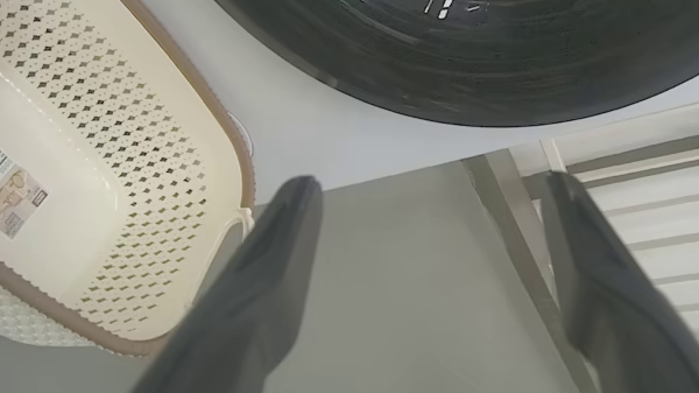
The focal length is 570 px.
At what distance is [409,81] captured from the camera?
1.459 ft

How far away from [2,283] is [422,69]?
0.312m

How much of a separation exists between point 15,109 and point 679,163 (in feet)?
5.546

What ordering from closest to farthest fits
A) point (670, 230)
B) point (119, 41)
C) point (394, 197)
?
point (119, 41) < point (394, 197) < point (670, 230)

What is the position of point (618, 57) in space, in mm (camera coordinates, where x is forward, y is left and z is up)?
(393, -199, 102)

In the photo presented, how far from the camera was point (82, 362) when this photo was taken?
552 mm

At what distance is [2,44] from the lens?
0.520 metres

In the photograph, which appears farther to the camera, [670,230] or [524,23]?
[670,230]

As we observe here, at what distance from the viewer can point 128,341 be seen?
1.451 ft

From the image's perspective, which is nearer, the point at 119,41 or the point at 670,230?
the point at 119,41

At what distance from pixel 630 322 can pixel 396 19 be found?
386 mm

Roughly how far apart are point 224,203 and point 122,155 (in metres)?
0.119

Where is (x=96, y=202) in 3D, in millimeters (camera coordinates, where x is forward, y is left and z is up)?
(592, 244, -4)

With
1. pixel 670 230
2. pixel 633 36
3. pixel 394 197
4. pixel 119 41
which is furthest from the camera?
pixel 670 230

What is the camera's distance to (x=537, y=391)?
69.63 inches

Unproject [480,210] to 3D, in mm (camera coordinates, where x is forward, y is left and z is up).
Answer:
(1711, -400, -45)

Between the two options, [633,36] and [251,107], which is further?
[251,107]

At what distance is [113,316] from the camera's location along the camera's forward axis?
1.675 feet

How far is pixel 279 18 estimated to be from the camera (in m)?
0.430

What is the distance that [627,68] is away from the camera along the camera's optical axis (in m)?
0.394

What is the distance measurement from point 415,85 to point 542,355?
1.706 m

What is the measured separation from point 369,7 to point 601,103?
192 mm

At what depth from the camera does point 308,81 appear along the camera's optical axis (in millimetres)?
524
